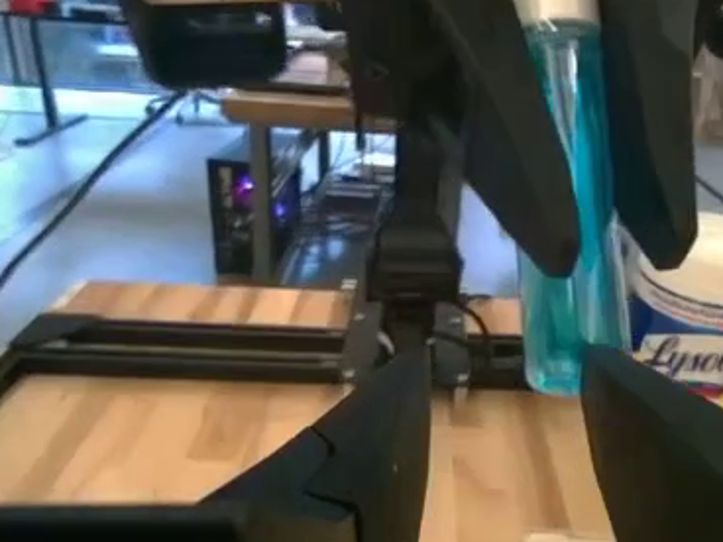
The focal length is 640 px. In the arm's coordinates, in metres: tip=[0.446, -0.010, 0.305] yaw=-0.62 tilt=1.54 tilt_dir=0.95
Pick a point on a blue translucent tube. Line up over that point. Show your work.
Blue translucent tube: pixel (572, 305)
Spot straight below the gripper: (514, 362)
Offset right in the picture ≈ 0.009 m
Offset up in the picture ≈ 0.004 m
Picture right, in the arm's axes = (cos(yaw), sin(yaw)) = (cos(-0.62), sin(-0.62)) = (0.814, -0.581)
Picture up, in the arm's axes = (-sin(yaw), cos(yaw)) = (0.581, 0.814)
Move = offset right × picture right + offset up × picture up = 0.009 × (0.814, -0.581) + 0.004 × (0.581, 0.814) = (0.010, -0.002) m
Goal = tip + move = (0.446, -0.010) + (0.010, -0.002) = (0.456, -0.012) m
Length of the move = √(0.010² + (-0.002)²) = 0.010 m
Lined up to begin with (within 0.02 m)? 0.010 < 0.02, so yes
